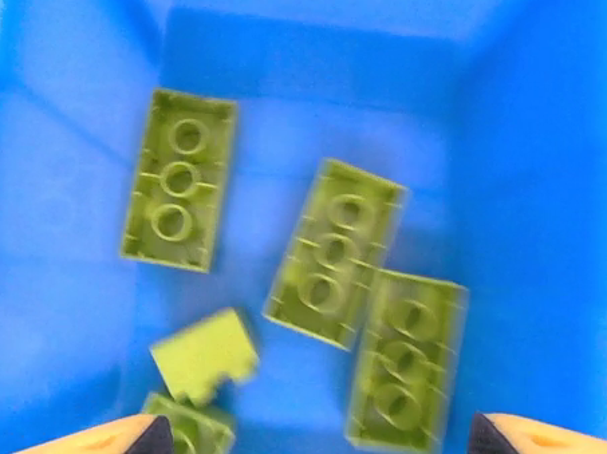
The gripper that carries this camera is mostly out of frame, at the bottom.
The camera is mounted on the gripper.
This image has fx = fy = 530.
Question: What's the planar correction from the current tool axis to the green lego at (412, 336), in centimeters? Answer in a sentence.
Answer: The gripper should go 3.4 cm to the right and 4.3 cm down.

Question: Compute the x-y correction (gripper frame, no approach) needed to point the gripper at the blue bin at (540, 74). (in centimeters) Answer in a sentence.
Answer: The gripper should go 6.5 cm to the right and 5.0 cm up.

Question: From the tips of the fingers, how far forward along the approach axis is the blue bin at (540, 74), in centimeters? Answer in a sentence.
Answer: Along where the gripper points, the separation between its tips and the blue bin at (540, 74) is 9.2 cm.

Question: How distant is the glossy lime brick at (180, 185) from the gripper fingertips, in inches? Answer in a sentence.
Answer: Measured from the fingertips, the glossy lime brick at (180, 185) is 5.1 in away.

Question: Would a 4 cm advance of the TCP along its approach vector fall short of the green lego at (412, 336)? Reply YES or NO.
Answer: YES.

